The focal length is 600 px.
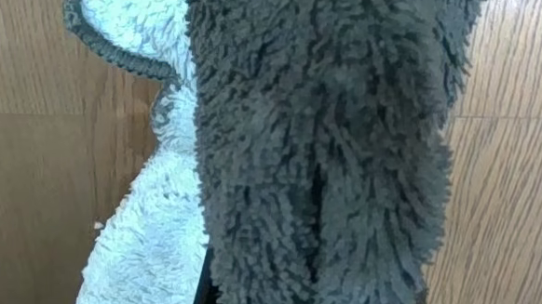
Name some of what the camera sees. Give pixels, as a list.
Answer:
- small fluffy cloth (313, 93)

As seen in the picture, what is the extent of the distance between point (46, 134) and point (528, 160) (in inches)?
14.15

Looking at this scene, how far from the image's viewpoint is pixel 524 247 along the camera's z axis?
1.567 ft

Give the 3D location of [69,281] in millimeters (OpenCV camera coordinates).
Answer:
(-167, 108, 481)

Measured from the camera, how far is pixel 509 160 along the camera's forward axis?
0.45m

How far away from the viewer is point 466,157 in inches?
17.75

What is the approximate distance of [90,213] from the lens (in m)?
0.46

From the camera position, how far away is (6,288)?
480mm

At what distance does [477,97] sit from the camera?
434mm

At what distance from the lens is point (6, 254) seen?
18.50 inches

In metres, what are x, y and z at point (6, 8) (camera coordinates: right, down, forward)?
(-0.183, -0.099, 0.411)

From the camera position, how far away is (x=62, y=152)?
444 millimetres
